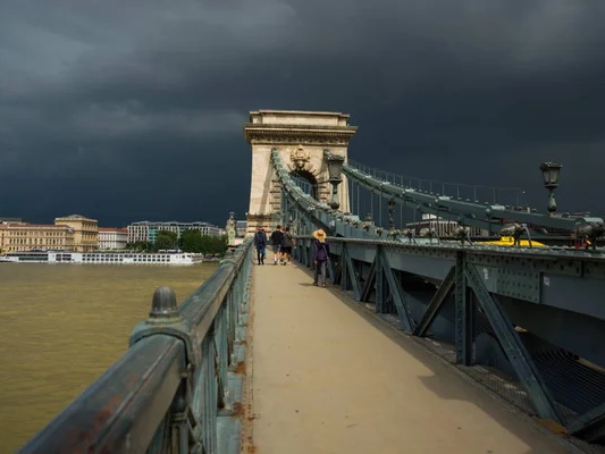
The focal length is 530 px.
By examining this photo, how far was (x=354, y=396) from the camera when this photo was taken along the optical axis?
12.1ft

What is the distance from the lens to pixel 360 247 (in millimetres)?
8884

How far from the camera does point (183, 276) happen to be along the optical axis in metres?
45.9

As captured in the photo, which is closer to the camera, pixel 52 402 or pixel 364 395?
pixel 364 395

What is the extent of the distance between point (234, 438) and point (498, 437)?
1479mm

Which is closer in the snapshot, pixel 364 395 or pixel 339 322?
pixel 364 395

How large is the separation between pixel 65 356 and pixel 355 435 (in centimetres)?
1087

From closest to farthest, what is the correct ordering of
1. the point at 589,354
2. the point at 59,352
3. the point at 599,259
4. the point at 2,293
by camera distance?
the point at 599,259 → the point at 589,354 → the point at 59,352 → the point at 2,293

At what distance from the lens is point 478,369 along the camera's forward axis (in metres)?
4.39

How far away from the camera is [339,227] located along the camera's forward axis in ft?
44.7

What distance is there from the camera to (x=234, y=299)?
4.38 m

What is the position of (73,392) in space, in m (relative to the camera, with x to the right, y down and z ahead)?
(-4.00, 2.88, 9.18)

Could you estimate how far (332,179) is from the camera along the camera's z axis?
12943mm

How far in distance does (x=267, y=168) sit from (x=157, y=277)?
18.2m

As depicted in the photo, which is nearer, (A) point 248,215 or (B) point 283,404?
(B) point 283,404

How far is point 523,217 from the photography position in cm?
1136

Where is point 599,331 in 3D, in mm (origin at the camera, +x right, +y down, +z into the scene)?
(1845, 652, 3321)

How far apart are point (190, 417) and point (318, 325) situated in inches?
195

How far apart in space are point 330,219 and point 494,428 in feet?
40.4

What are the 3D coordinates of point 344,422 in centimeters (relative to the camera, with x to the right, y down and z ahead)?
(25, 118, 319)

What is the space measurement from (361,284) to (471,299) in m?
6.53

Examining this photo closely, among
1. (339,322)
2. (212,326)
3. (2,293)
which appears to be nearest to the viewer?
(212,326)

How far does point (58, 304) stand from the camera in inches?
904
